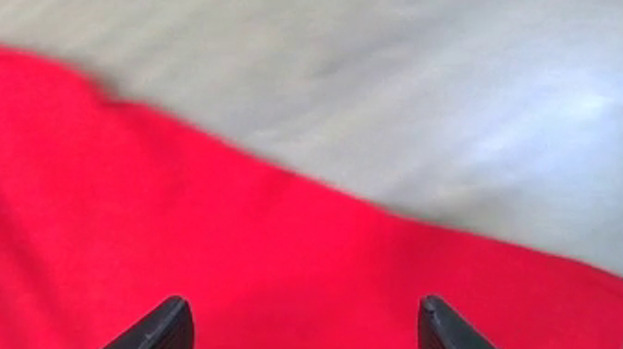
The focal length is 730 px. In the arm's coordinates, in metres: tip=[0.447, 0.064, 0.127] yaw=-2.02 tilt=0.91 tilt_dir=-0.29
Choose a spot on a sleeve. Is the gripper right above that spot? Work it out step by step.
Sleeve: at (12, 233)
Going straight down, the gripper lands at: (375, 280)
Gap right in the image ≈ -0.142 m
Gap up in the image ≈ 0.017 m
Image right, in the arm's axes = (cos(yaw), sin(yaw)) = (cos(-2.02), sin(-2.02)) = (-0.434, -0.901)
Image up, in the arm's axes = (-sin(yaw), cos(yaw)) = (0.901, -0.434)
Move = gap right * image right + gap up * image up = -0.142 * (-0.434, -0.901) + 0.017 * (0.901, -0.434) = (0.077, 0.121) m
Target = tip + move = (0.447, 0.064) + (0.077, 0.121) = (0.524, 0.185) m
Distance to move = sqrt(0.077^2 + 0.121^2) = 0.143 m
Lined up (within 0.02 m)? 0.143 >= 0.02, so no
